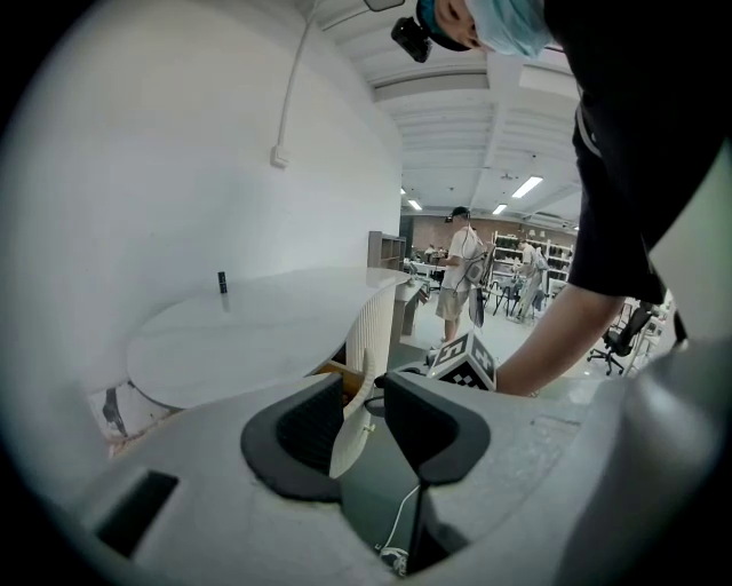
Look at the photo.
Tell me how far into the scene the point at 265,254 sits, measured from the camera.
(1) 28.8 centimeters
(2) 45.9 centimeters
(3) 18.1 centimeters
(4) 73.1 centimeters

4

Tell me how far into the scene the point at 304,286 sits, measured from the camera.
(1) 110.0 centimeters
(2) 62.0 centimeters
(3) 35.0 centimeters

2

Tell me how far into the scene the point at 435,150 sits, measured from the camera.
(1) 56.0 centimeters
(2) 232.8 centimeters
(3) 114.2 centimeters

2

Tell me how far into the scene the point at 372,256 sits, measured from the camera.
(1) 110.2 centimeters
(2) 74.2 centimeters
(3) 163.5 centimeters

3

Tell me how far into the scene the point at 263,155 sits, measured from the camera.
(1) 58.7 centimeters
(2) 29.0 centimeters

1

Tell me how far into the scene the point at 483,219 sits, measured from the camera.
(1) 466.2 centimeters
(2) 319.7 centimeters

1

